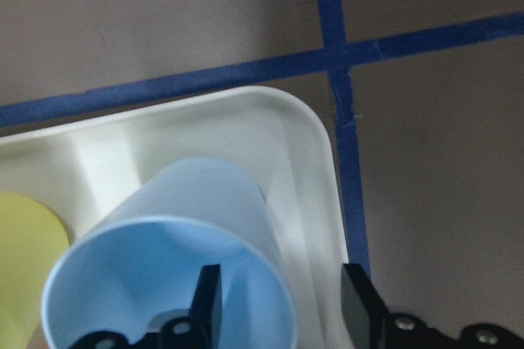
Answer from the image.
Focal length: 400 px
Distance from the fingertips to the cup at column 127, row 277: 62 millimetres.
